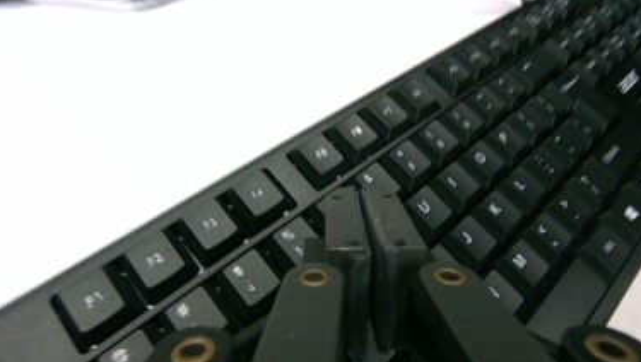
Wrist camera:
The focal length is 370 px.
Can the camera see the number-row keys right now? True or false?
true
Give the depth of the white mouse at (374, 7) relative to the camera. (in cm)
can't see any white mouse
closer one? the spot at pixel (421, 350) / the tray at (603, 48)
can't see any tray
